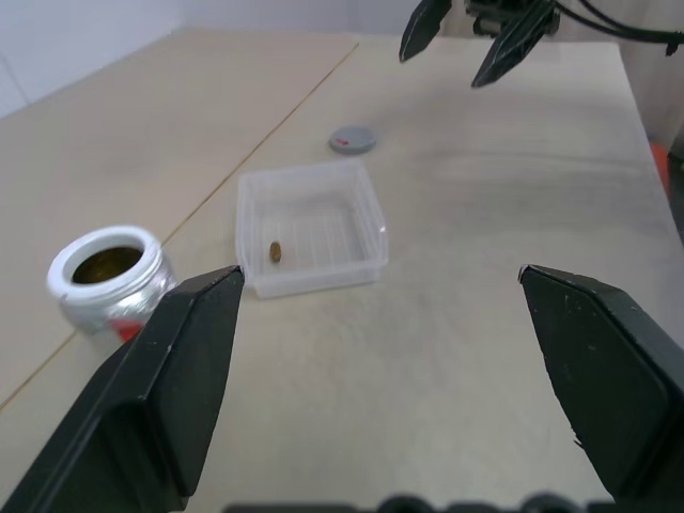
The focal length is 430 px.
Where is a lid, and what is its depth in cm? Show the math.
Pixel: (353, 141)
Opposite edges: (328, 142), (375, 137)
Size in pixels = sqrt((375 - 328)**2 + (142 - 137)**2) = 47 px
Actual size ~ 5.1 cm
Distance from the camera = focal length * actual size / size in pixels = 430 * 5.1 / 47 = 46.7 cm
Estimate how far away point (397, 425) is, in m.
0.23
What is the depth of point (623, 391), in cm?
6.6
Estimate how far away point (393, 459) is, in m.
0.21
